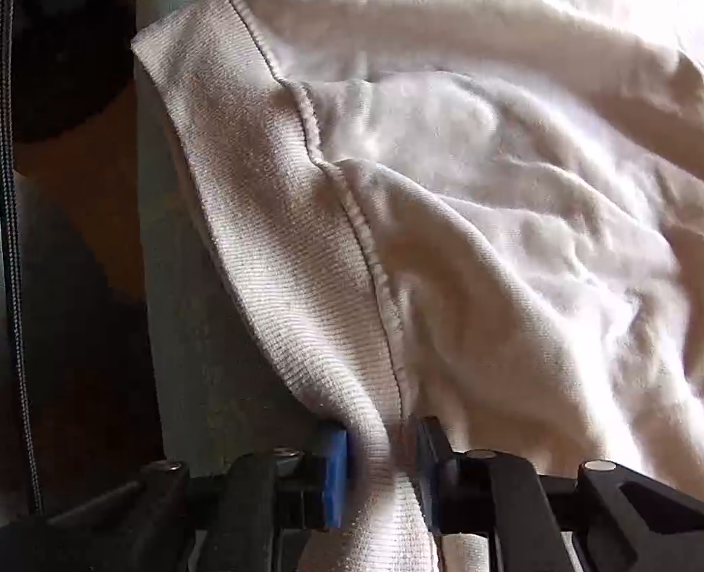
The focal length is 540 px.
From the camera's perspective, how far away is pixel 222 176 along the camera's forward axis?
19.2cm

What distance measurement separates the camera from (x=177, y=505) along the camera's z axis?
0.253 ft

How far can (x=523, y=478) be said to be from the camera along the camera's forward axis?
0.083 meters

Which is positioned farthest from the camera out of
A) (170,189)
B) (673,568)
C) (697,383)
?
(170,189)

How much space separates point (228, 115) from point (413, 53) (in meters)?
0.088

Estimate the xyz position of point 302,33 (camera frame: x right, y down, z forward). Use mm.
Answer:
(-23, -113, 223)

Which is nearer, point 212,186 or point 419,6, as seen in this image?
point 212,186

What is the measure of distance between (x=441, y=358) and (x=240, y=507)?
0.093m

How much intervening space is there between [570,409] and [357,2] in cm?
19.0

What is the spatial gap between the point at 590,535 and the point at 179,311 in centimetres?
16.7

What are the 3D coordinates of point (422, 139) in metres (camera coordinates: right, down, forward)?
(0.027, -0.059, 0.210)

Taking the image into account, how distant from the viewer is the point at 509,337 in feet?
0.509

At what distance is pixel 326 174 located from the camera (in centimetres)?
19.0

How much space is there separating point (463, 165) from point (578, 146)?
5.5 centimetres

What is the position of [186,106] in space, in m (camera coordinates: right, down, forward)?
(-0.068, -0.073, 0.205)

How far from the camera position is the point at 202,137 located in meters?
0.198

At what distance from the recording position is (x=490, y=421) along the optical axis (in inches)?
5.96

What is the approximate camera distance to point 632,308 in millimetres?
187

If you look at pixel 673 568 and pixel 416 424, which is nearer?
pixel 673 568

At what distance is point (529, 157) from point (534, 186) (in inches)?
0.61

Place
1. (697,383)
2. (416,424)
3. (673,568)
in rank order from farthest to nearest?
(697,383), (416,424), (673,568)

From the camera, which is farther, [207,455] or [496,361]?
[207,455]

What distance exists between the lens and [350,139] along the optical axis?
0.670 ft
